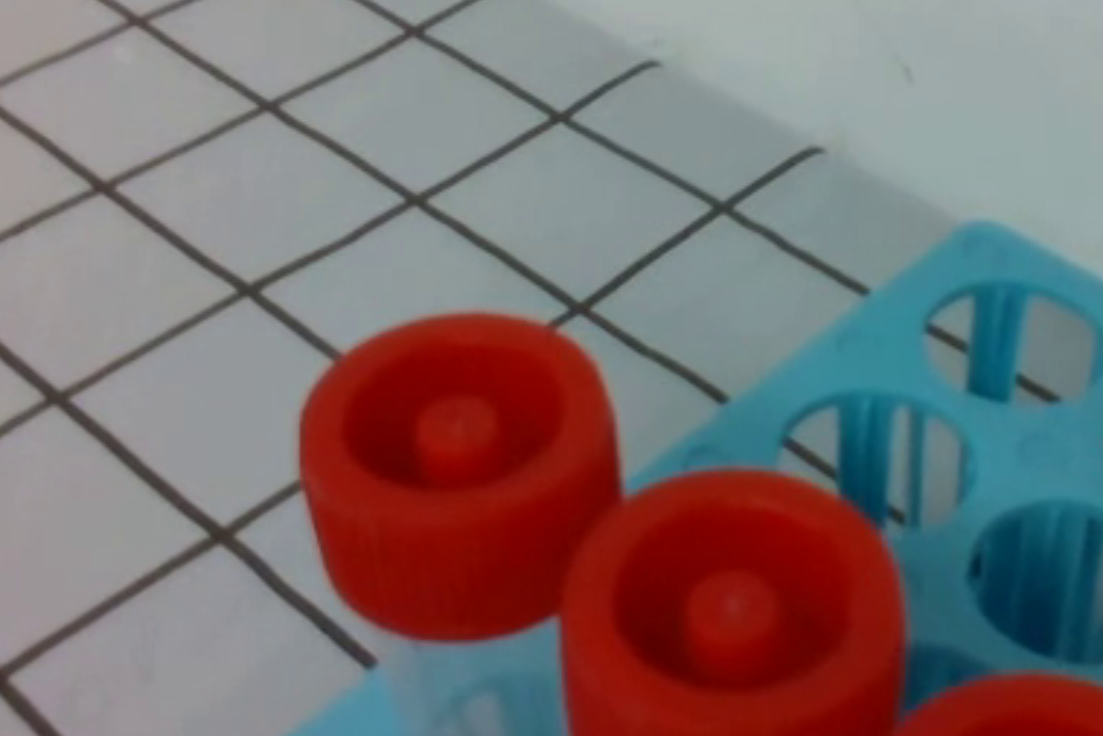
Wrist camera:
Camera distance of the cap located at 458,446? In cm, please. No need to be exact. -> 16 cm.
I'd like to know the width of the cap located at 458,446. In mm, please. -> 26 mm.
